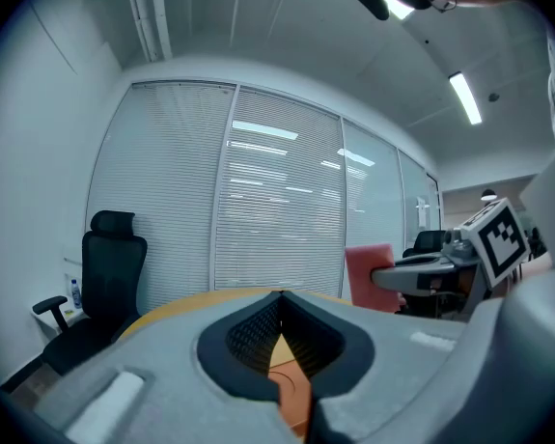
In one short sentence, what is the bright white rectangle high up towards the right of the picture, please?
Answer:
It is a ceiling light.
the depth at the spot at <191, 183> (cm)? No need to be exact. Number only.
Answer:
97
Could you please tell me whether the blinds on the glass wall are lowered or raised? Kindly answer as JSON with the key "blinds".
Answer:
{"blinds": "lowered"}
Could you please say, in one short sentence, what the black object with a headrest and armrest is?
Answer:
It is an office chair.
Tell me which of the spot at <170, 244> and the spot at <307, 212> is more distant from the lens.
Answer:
spot at <307, 212>
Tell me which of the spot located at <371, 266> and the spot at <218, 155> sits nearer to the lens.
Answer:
spot located at <371, 266>
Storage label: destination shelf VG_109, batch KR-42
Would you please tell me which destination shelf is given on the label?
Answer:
VG_109
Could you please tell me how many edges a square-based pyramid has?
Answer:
Eight edges
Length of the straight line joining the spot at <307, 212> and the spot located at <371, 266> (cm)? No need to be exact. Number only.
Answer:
103
